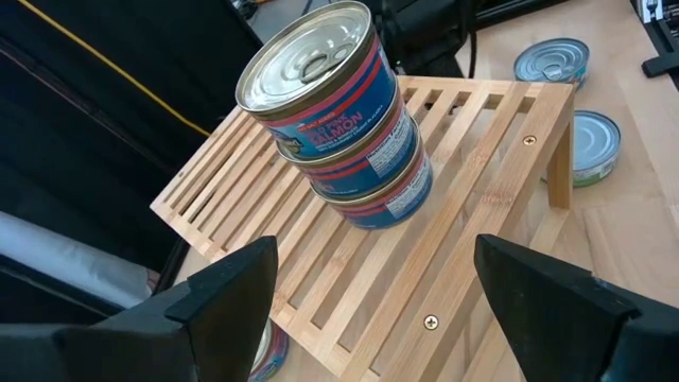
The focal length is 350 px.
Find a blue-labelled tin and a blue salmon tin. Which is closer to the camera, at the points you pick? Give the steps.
Blue-labelled tin: at (376, 211), depth ≈ 23.3 cm
Blue salmon tin: at (316, 83), depth ≈ 16.4 cm
Depths: 16.4 < 23.3
Closer to the camera: blue salmon tin
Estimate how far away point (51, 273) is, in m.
1.117
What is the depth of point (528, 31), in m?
0.550
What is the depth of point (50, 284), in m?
1.139
